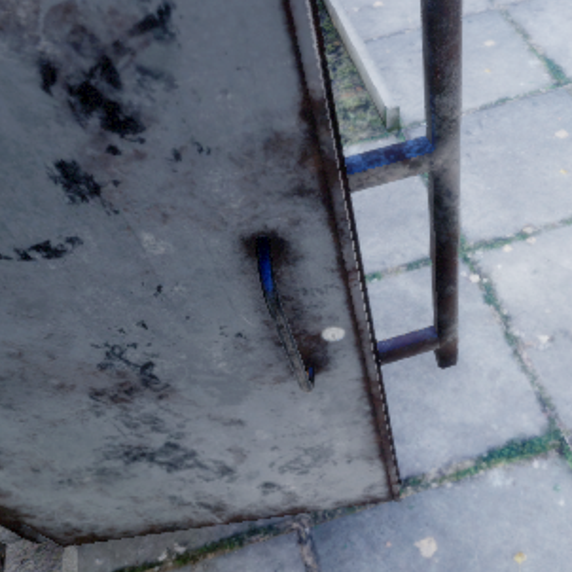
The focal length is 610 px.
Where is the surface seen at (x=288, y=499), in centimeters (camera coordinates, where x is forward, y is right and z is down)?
(192, 2, 69)

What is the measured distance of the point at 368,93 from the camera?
12.1 ft

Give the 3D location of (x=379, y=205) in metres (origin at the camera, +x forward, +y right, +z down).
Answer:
(3.06, 0.49, -0.40)

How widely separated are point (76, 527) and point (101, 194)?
1.44 m

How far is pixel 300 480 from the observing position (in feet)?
5.95

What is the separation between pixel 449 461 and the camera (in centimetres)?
212

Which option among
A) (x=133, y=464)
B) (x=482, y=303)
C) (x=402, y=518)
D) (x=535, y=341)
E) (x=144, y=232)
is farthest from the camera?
(x=482, y=303)

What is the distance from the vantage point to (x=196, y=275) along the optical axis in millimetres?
1119

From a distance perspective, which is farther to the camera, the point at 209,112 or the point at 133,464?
the point at 133,464

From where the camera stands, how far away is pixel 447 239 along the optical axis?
1.83 m

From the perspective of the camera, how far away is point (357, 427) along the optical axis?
1.57m

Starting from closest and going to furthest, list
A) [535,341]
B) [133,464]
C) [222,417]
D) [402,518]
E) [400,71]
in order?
[222,417], [133,464], [402,518], [535,341], [400,71]

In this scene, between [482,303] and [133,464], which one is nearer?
[133,464]

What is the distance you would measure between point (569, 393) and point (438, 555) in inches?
31.6

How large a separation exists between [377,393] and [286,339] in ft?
1.36

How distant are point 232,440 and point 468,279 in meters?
1.48

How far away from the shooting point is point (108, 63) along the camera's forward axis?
32.4 inches

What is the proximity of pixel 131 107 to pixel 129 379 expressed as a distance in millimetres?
683

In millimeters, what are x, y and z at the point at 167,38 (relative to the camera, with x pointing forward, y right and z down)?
(797, -136, -298)

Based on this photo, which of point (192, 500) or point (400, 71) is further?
point (400, 71)

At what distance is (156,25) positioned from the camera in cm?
79

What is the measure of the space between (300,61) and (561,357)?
191 centimetres

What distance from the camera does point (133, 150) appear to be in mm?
922
